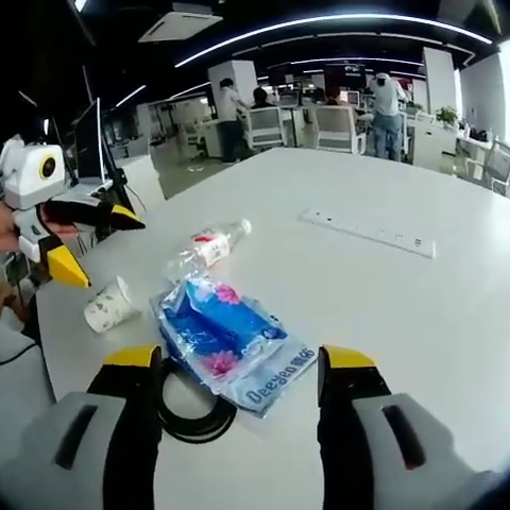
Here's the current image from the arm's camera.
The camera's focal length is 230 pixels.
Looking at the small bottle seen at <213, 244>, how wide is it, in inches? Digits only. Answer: 2.3
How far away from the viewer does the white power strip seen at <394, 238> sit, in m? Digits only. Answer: 0.348
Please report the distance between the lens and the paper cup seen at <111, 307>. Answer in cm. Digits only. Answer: 28.3
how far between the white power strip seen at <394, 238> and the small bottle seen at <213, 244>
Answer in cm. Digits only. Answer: 33.9
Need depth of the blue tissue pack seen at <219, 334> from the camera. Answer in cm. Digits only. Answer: 21.8
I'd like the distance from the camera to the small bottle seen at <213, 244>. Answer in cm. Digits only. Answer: 36.8
